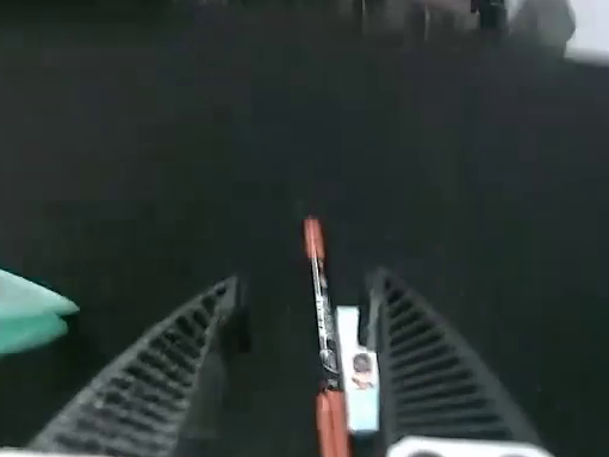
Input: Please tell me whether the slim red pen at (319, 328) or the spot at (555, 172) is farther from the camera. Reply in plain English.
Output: Comparing the slim red pen at (319, 328) with the spot at (555, 172), the object at greater depth is the spot at (555, 172).
